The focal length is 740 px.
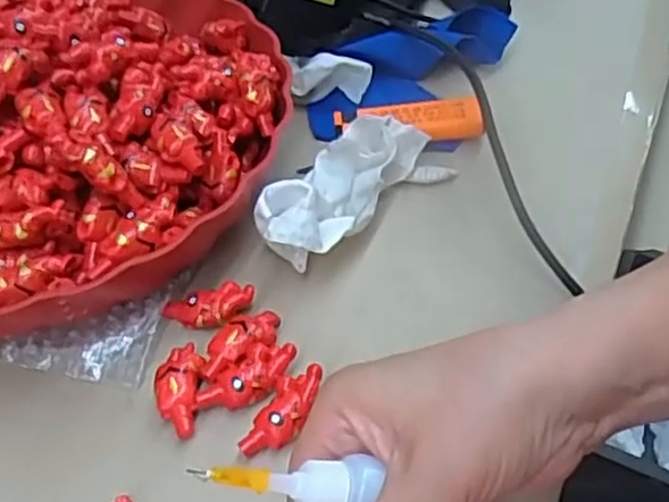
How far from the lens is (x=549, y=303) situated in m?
0.346

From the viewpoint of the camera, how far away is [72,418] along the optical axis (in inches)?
12.22

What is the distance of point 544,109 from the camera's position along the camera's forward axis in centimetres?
43.1

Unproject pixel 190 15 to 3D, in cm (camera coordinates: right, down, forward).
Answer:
(-8.4, -13.9, 44.8)

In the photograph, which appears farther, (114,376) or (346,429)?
(114,376)

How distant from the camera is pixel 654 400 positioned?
0.251 m

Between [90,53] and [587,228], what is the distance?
25.3 cm

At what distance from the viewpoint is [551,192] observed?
395 millimetres

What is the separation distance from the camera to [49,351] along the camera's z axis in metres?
0.329

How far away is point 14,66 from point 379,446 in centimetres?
21.9

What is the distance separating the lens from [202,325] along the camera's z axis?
1.078 ft

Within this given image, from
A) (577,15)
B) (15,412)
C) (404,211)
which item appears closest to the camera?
(15,412)

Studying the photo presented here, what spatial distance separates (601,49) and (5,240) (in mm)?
359

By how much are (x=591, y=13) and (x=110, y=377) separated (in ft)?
1.243

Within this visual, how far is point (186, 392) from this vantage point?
30.2cm

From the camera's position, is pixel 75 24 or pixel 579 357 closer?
pixel 579 357

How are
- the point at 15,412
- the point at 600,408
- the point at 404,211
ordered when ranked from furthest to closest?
1. the point at 404,211
2. the point at 15,412
3. the point at 600,408

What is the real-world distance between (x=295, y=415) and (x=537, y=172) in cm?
20.4

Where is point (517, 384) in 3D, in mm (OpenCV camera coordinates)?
(55, 40, 219)

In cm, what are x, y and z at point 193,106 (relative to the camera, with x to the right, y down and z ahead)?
(-6.5, -6.8, 35.4)

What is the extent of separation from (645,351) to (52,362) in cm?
24.1

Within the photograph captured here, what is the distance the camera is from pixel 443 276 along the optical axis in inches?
14.03

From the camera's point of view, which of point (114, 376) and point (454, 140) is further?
point (454, 140)
